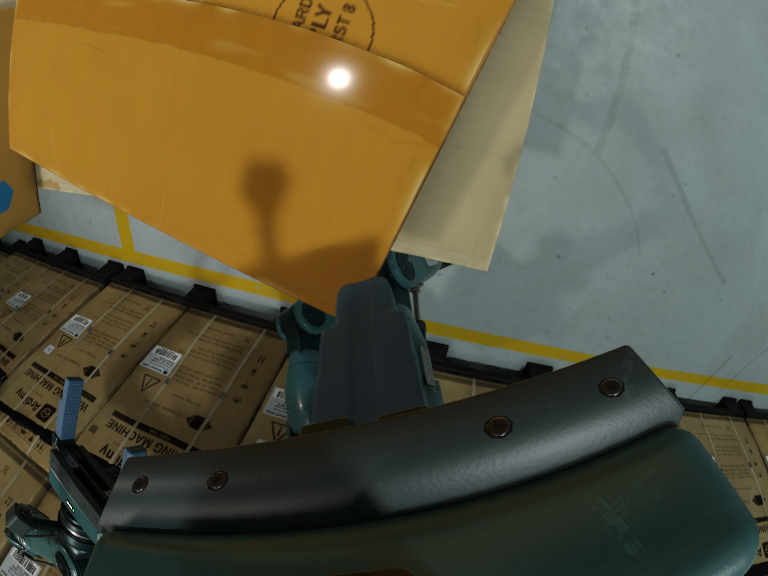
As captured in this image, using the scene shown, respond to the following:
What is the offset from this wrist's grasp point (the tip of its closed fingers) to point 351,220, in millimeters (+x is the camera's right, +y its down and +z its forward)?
(-13, -47, 78)

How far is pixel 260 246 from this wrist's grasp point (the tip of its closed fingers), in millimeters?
133

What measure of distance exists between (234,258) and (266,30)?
15.8 centimetres

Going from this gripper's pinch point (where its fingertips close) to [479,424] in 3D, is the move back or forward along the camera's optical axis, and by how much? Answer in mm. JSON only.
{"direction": "back", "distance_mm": 94}

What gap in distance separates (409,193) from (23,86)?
37.9cm

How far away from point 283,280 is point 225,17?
0.181 meters

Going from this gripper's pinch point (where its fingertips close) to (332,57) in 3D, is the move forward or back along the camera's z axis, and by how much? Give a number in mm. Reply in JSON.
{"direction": "forward", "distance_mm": 26}

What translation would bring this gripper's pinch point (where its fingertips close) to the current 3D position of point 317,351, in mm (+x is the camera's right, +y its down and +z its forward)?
(-156, 149, 765)

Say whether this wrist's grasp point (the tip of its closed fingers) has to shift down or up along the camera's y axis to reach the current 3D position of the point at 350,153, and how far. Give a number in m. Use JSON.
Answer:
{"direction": "up", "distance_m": 0.082}

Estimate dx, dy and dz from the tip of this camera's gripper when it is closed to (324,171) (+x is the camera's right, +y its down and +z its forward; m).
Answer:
(-0.029, -0.074, 0.064)

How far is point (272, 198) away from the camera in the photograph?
0.762 feet

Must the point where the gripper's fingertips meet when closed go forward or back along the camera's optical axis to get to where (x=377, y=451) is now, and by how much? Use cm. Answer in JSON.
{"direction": "back", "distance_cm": 9.4}

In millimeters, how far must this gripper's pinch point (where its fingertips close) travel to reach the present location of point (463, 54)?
135

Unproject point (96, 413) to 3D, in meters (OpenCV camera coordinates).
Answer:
(-0.965, 0.421, 0.988)

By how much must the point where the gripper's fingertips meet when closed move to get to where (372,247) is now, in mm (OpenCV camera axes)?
(-1, -31, 85)

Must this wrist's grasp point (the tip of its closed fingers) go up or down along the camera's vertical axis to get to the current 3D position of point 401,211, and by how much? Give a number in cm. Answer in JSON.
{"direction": "up", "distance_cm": 5.0}

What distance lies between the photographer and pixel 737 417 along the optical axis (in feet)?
4.147

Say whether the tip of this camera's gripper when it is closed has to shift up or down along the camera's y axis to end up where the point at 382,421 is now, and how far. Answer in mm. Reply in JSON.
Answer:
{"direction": "down", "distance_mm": 18}

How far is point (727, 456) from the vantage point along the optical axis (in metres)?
1.079

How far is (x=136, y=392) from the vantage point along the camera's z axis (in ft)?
3.592
